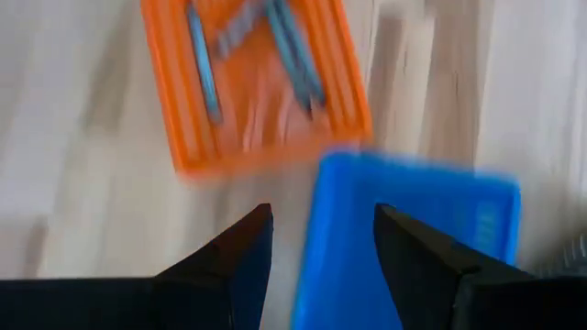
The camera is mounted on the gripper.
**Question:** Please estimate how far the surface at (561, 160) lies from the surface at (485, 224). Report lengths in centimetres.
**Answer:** 10.9 cm

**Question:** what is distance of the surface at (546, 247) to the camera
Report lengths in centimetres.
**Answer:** 21.9 cm

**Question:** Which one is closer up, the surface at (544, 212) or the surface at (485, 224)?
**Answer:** the surface at (485, 224)

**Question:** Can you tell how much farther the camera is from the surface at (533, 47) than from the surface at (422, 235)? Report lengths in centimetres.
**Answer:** 15.1 cm

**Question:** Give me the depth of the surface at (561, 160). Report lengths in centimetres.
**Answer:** 22.3 cm

